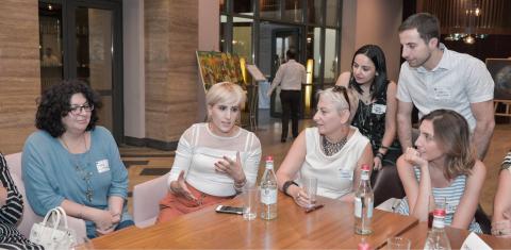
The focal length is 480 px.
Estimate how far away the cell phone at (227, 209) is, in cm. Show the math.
Edges: (215, 208), (243, 211)
Physical size parallel to the image plane ≈ 12.5 cm
Size in pixels = √((243 − 215)² + (211 − 208)²) = 28 px
Distance = focal length × physical size ÷ size in pixels = 480 × 12.5 ÷ 28 = 214.3 cm
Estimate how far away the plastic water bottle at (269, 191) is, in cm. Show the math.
Edges: (268, 156), (268, 219)
Physical size parallel to the image plane ≈ 28.0 cm
Size in pixels = 219 − 156 = 63 px
Distance = focal length × physical size ÷ size in pixels = 480 × 28.0 ÷ 63 = 213.3 cm
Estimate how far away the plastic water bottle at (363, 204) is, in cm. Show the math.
Edges: (363, 164), (363, 234)
Physical size parallel to the image plane ≈ 28.8 cm
Size in pixels = 234 − 164 = 70 px
Distance = focal length × physical size ÷ size in pixels = 480 × 28.8 ÷ 70 = 197.5 cm
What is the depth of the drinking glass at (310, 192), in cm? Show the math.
Edges: (309, 176), (309, 208)
Physical size parallel to the image plane ≈ 15.3 cm
Size in pixels = 208 − 176 = 32 px
Distance = focal length × physical size ÷ size in pixels = 480 × 15.3 ÷ 32 = 229.5 cm
